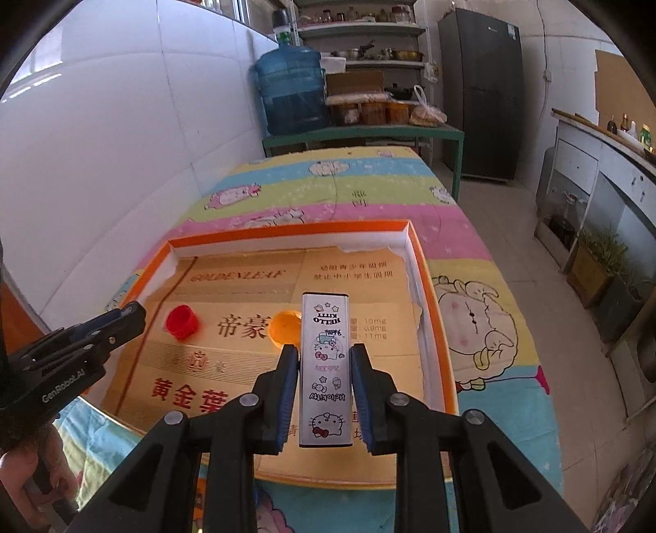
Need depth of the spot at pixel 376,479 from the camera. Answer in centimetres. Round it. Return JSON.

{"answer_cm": 11}

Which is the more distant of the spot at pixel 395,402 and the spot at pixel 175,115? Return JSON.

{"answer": "spot at pixel 175,115"}

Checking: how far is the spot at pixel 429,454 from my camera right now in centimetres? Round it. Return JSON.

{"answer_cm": 5}

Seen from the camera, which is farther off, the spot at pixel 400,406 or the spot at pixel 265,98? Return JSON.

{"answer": "spot at pixel 265,98"}

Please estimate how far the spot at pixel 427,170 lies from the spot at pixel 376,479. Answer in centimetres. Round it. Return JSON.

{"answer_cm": 51}

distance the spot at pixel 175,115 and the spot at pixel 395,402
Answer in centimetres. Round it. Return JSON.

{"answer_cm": 61}

